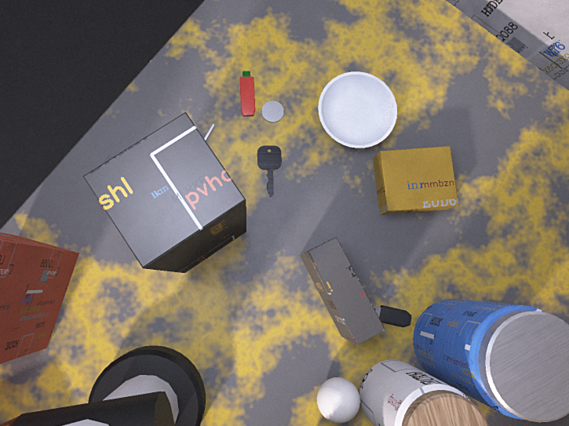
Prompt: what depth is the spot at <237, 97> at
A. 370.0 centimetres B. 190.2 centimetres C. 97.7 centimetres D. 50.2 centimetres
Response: D

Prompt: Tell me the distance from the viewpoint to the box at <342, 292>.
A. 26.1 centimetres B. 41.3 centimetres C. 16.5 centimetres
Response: B

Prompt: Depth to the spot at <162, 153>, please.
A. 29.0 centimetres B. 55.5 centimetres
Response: A

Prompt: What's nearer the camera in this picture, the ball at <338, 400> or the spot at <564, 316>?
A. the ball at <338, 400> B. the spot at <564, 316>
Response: A

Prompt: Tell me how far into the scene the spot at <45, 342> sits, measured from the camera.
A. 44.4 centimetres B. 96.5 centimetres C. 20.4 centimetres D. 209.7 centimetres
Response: A

